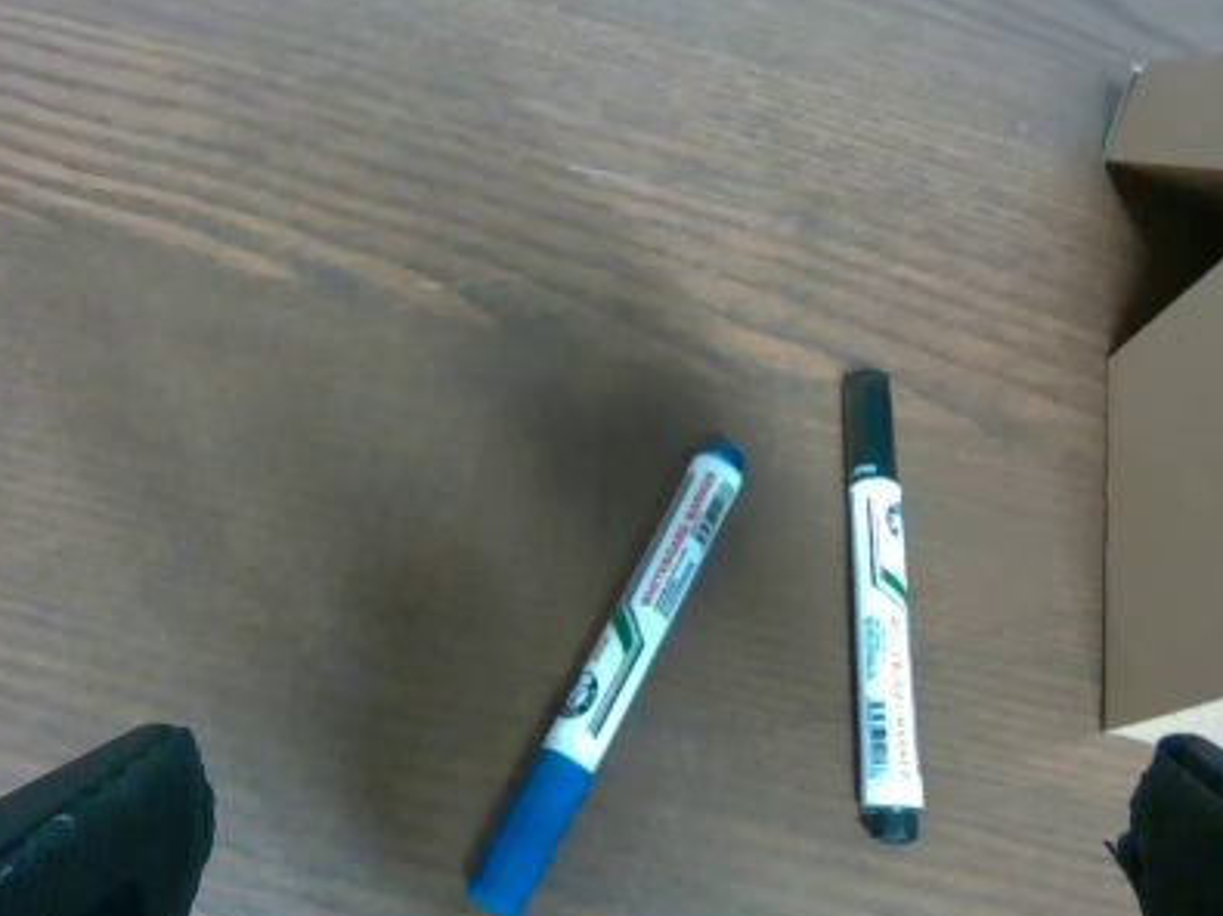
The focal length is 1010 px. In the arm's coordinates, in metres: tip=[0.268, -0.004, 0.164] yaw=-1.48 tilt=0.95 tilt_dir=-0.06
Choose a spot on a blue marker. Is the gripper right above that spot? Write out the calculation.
Blue marker: at (549, 799)
Where the gripper would land: (516, 881)
Error right in the picture ≈ 0.007 m
Error up in the picture ≈ 0.018 m
Picture right, in the arm's axes = (cos(yaw), sin(yaw)) = (cos(-1.48), sin(-1.48)) = (0.091, -0.996)
Picture up, in the arm's axes = (-sin(yaw), cos(yaw)) = (0.996, 0.091)
Move = error right × picture right + error up × picture up = 0.007 × (0.091, -0.996) + 0.018 × (0.996, 0.091) = (0.019, -0.005) m
New position = tip + move = (0.268, -0.004) + (0.019, -0.005) = (0.287, -0.009) m
Distance to move = √(0.019² + (-0.005)²) = 0.01965 m
Lined up (within 0.02 m)? 0.01965 < 0.02, so yes
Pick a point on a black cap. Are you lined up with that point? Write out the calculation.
Black cap: at (865, 385)
Where the gripper would land: (516, 881)
Error right in the picture ≈ 0.100 m
Error up in the picture ≈ 0.147 m
Picture right, in the arm's axes = (cos(yaw), sin(yaw)) = (cos(-1.48), sin(-1.48)) = (0.091, -0.996)
Picture up, in the arm's axes = (-sin(yaw), cos(yaw)) = (0.996, 0.091)
Move = error right × picture right + error up × picture up = 0.100 × (0.091, -0.996) + 0.147 × (0.996, 0.091) = (0.156, -0.086) m
New position = tip + move = (0.268, -0.004) + (0.156, -0.086) = (0.424, -0.090) m
Distance to move = √(0.156² + (-0.086)²) = 0.178 m
Lined up (within 0.02 m)? 0.178 ≥ 0.02, so no
